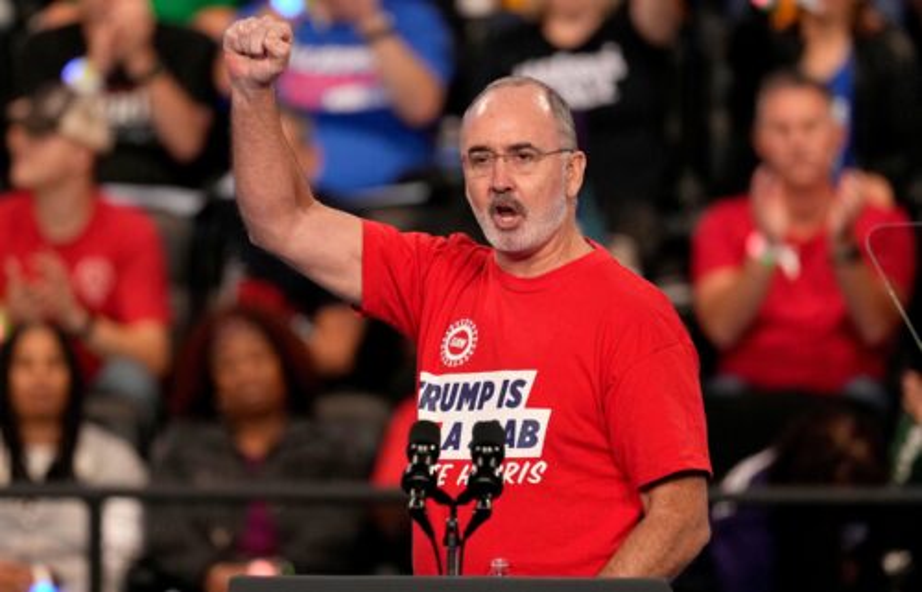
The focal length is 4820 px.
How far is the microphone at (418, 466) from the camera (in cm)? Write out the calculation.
Edges: (425, 419), (416, 510)
Real size parallel to the image plane ≈ 16.8 cm
Size in the image = √((425 − 416)² + (510 − 419)²) = 91 px
Depth = focal length × real size / size in the image = 4820 × 16.8 / 91 = 889.8 cm
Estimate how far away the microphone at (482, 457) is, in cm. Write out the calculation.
Edges: (496, 420), (478, 502)
Real size parallel to the image plane ≈ 15.4 cm
Size in the image = √((496 − 478)² + (502 − 420)²) = 84 px
Depth = focal length × real size / size in the image = 4820 × 15.4 / 84 = 883.7 cm
